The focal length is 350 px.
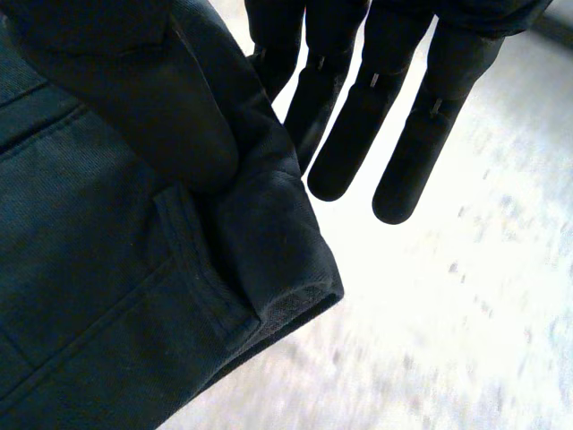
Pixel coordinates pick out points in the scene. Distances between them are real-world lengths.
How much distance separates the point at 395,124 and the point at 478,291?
1.209ft

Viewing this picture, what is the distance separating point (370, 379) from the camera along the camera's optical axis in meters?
0.503

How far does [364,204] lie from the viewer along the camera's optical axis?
64.8 centimetres

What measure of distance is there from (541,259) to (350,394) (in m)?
0.431

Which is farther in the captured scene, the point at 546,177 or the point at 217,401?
the point at 546,177

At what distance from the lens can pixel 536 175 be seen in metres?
0.720

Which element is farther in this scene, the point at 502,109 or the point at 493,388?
the point at 502,109

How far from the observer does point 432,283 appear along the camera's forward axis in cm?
58.7

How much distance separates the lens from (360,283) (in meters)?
0.574

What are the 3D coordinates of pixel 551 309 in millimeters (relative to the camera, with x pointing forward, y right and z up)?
(585, 448, -163)

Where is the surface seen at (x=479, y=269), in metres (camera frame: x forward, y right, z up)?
(0.608, 0.340, -0.099)

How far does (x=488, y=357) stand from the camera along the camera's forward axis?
537 mm

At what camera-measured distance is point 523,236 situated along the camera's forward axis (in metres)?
0.648

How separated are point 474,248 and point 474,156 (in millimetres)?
214

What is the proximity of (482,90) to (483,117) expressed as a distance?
0.087 m

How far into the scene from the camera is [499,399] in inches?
20.06

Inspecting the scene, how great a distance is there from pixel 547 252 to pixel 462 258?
0.170 m

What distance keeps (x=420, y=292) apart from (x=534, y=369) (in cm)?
19.8

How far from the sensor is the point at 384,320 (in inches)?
21.61

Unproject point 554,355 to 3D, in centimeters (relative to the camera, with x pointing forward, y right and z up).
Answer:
(54.9, 42.6, -22.5)
